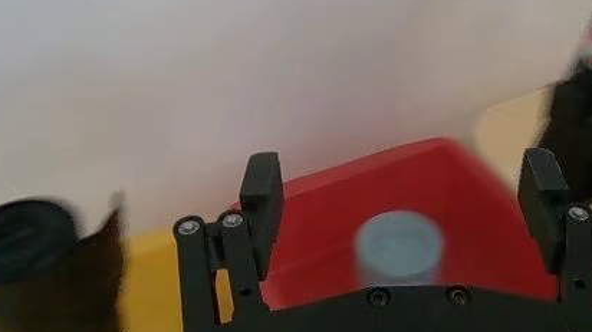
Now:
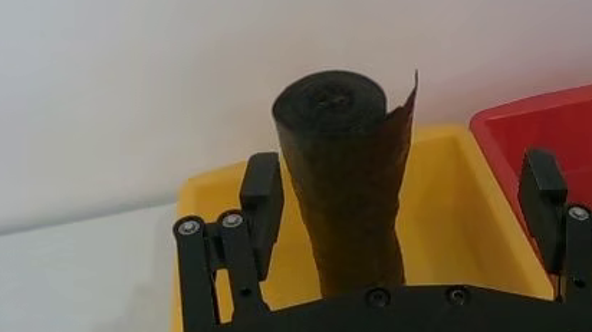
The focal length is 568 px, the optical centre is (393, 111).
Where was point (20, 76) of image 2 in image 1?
out of view
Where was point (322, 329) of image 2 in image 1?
on the gripper
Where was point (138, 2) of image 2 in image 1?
out of view
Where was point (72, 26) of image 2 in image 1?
out of view
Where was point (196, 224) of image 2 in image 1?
on the gripper
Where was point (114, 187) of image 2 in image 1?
out of view
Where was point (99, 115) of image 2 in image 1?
out of view
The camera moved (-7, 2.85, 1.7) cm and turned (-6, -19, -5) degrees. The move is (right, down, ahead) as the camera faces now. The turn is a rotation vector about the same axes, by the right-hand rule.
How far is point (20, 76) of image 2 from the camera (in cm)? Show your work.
Same point in image 1: out of view, so can't triangulate
Depth by eye ≈ 33.3 cm
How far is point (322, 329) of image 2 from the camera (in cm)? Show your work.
Same point in image 1: it moves with the camera, so can't triangulate
Depth by eye ≈ 10.8 cm
